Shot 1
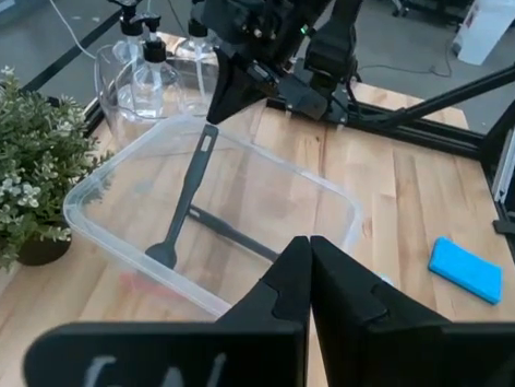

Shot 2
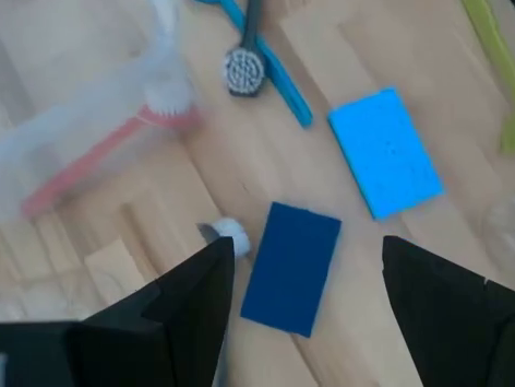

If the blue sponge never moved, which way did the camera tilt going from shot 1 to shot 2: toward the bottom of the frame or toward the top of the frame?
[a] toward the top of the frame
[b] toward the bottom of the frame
[b]
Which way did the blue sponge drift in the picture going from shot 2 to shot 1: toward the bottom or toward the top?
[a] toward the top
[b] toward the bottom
[b]
